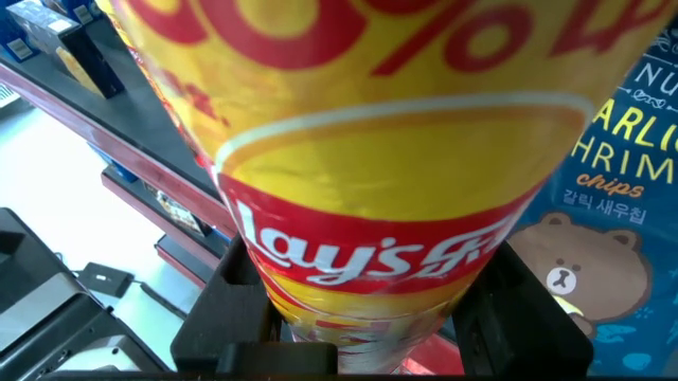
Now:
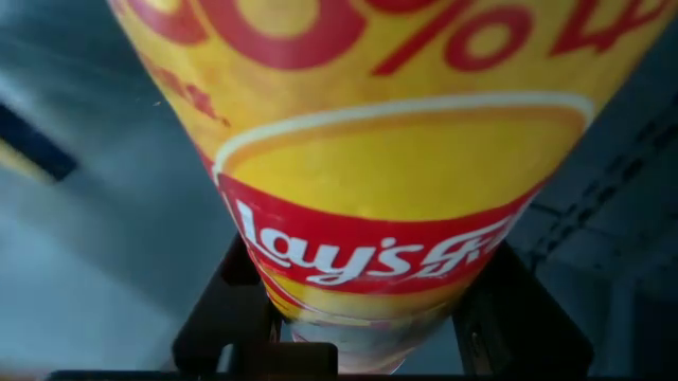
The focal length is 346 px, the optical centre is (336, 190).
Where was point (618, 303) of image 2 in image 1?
hidden
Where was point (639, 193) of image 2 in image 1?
hidden
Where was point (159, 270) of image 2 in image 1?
hidden
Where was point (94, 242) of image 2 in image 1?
hidden
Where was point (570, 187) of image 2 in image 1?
hidden
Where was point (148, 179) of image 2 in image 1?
hidden
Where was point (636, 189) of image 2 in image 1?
hidden
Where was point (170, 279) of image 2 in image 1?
hidden
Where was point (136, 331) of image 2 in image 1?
hidden
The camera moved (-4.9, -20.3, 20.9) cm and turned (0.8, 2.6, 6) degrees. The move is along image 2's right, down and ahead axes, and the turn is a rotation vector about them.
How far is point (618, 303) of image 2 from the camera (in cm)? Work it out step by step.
Same point in image 1: hidden, so can't triangulate
Depth ~ 26.4 cm
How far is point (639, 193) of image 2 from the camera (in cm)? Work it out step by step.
Same point in image 1: hidden, so can't triangulate
Depth ~ 20.6 cm
